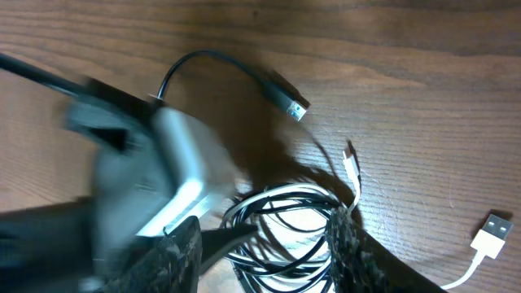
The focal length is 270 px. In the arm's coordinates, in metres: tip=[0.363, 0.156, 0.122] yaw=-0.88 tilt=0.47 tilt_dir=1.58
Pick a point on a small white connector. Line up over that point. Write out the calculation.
Small white connector: at (487, 243)
Going straight down, the gripper lands at: (318, 168)
Error right in the picture ≈ 0.116 m
Error up in the picture ≈ -0.043 m
Picture right, in the arm's axes = (cos(yaw), sin(yaw)) = (cos(-0.88), sin(-0.88)) = (0.637, -0.771)
Picture up, in the arm's axes = (-sin(yaw), cos(yaw)) = (0.771, 0.637)
Move = error right × picture right + error up × picture up = 0.116 × (0.637, -0.771) + (-0.043) × (0.771, 0.637) = (0.041, -0.117) m
New position = tip + move = (0.363, 0.156) + (0.041, -0.117) = (0.404, 0.039) m
Length of the move = √(0.041² + (-0.117)²) = 0.124 m
Already lined up (within 0.02 m)? 0.124 ≥ 0.02, so no
